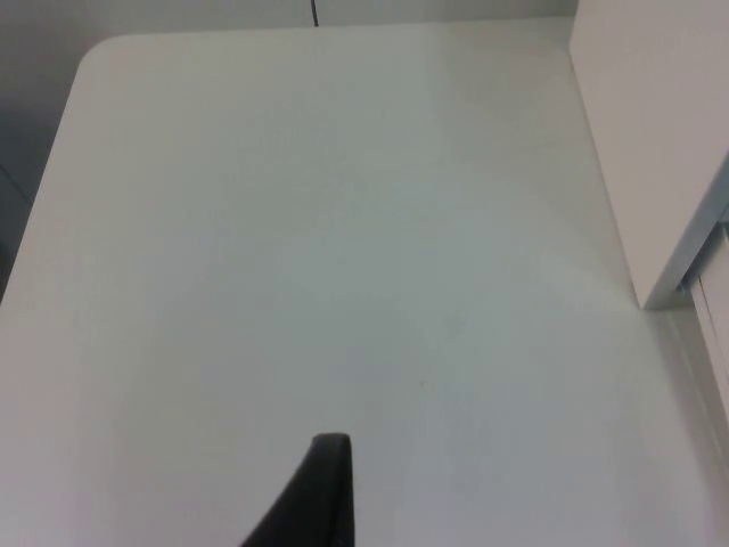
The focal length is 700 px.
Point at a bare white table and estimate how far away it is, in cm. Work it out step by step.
Position in the image: (343, 252)
Edges: (9, 282), (628, 282)
Apparent span = 628 - 9 = 619 px
Actual span ~ 44.2 cm
Depth = focal length * actual span / apparent span = 700 * 44.2 / 619 = 50.0 cm
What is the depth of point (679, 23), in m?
0.377
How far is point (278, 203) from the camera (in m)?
0.538
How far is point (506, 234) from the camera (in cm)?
51.0
